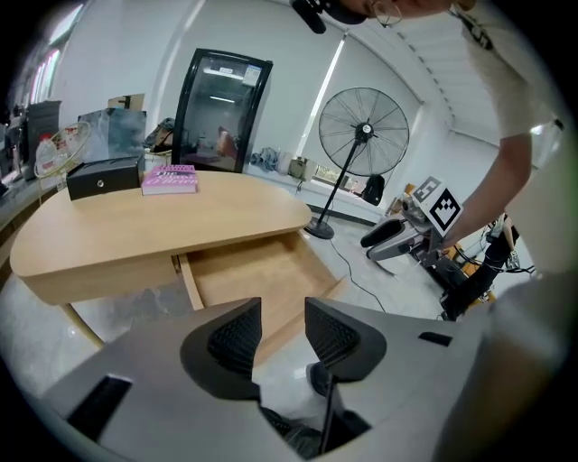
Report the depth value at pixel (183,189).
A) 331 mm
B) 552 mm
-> A
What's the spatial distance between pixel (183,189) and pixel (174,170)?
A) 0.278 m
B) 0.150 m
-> B
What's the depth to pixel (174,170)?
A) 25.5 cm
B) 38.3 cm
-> B
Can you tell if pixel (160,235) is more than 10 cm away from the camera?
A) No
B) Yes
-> B
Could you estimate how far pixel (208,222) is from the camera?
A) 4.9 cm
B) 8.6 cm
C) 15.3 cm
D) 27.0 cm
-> D
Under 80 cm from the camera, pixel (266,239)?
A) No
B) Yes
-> B
